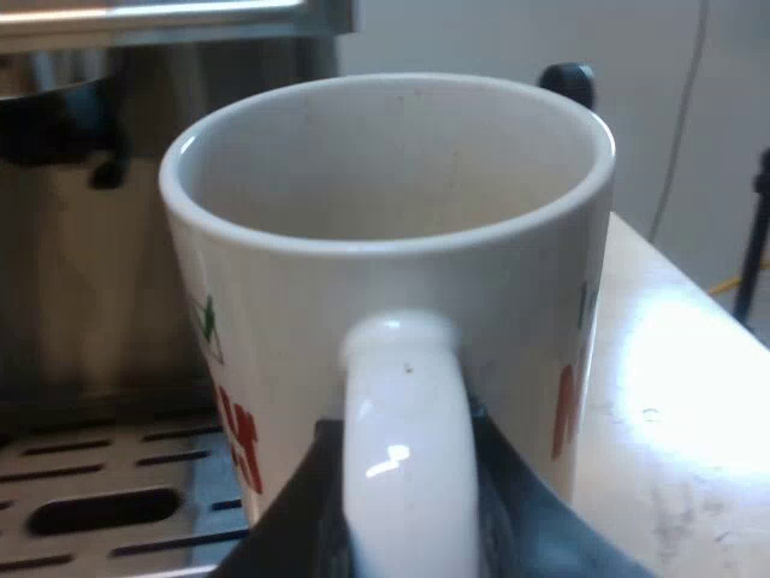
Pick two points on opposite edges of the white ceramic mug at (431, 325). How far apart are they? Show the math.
Actual size ≈ 7.5 cm
Edge pixels: (197, 323), (591, 328)
Size in pixels = √((591 - 197)² + (328 - 323)²) = 394 px
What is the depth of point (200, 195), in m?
0.14
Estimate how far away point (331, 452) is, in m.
0.09
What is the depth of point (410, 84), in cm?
16.5
